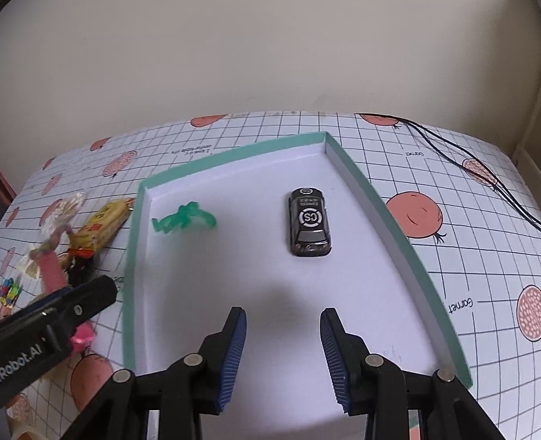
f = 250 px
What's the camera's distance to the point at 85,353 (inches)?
6.4
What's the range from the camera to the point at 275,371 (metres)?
0.146
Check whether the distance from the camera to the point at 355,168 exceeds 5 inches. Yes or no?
Yes.
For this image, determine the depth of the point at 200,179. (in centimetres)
28.0
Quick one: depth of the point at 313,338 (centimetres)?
15.8
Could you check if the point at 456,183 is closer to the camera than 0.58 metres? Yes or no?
Yes.
